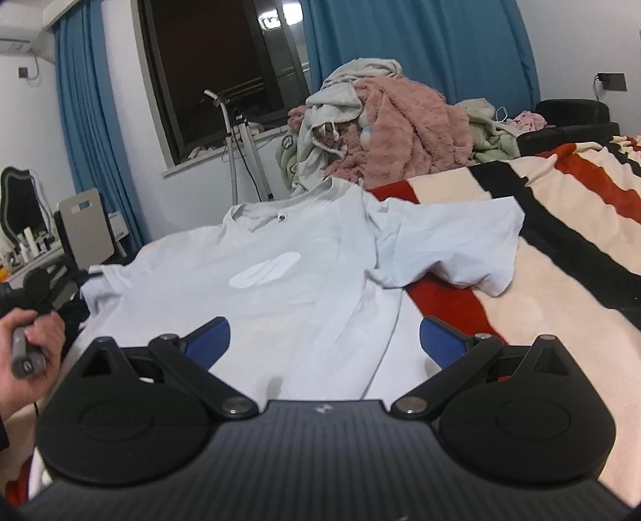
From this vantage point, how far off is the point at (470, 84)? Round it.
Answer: 134 centimeters
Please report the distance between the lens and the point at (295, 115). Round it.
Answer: 122 centimeters
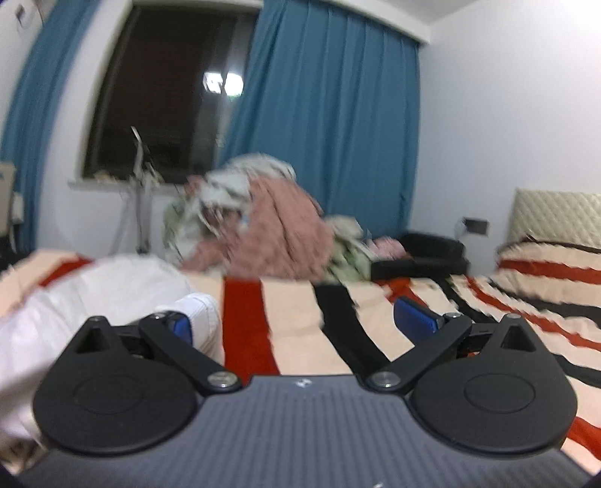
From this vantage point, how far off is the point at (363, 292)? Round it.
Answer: 65 centimeters
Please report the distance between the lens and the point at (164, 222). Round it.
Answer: 138 centimeters
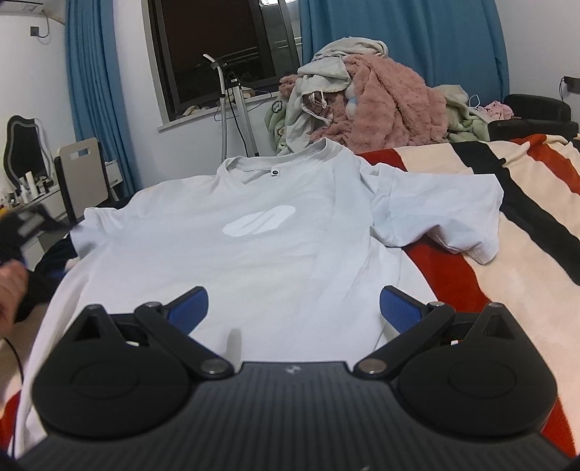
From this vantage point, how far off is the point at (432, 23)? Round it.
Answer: 111 centimeters
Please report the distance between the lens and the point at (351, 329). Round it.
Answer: 16 centimeters
